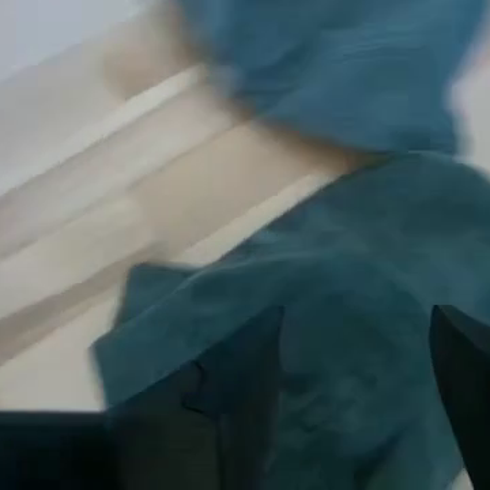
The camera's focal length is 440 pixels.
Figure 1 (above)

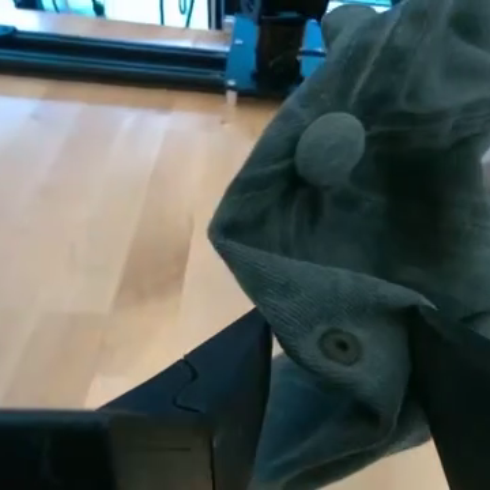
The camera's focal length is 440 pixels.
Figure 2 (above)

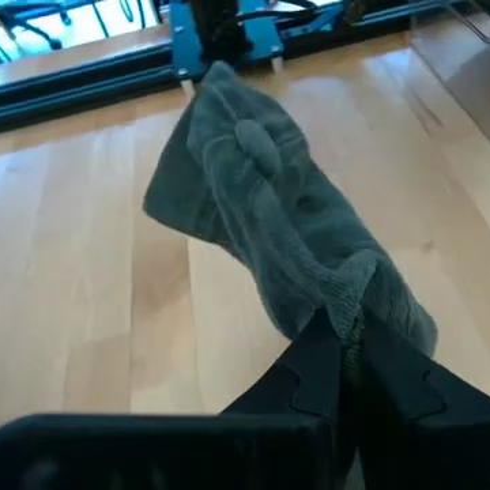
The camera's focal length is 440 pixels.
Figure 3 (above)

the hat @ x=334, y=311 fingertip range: 14 mm
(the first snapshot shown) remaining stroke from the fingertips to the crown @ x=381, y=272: 87 mm
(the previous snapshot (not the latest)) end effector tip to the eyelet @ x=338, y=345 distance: 14 mm
